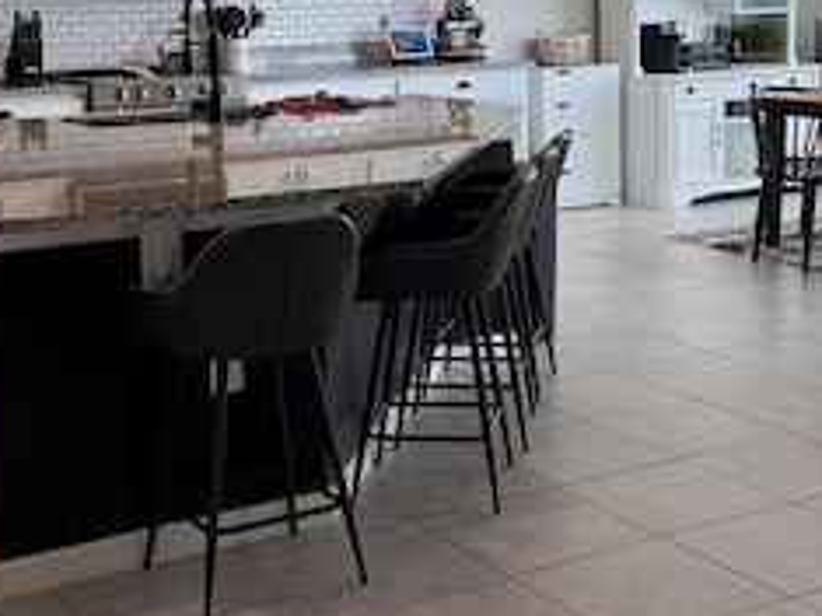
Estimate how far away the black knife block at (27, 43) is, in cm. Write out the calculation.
Edges: (23, 11), (25, 86)
Real size ≈ 34.9 cm
Apparent size = √((25 − 23)² + (86 − 11)²) = 75 px
Focal length ≈ 1540 px
Depth = focal length × real size ÷ apparent size = 1540 × 34.9 ÷ 75 = 716.6 cm
